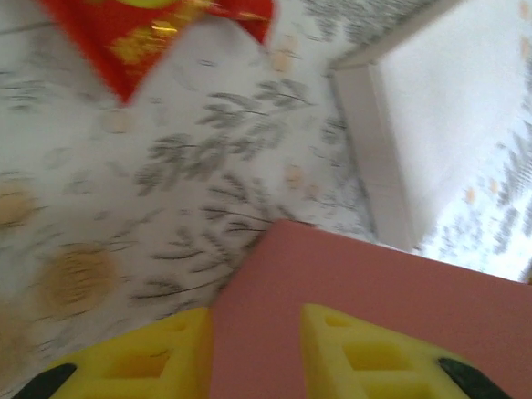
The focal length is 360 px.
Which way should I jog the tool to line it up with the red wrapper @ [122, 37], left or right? Left
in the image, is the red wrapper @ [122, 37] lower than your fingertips No
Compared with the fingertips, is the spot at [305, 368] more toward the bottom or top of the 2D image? Bottom
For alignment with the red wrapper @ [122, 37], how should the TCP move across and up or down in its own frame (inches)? 1.6 inches left and 2.7 inches up
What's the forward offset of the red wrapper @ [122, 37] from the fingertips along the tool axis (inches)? 1.9 inches
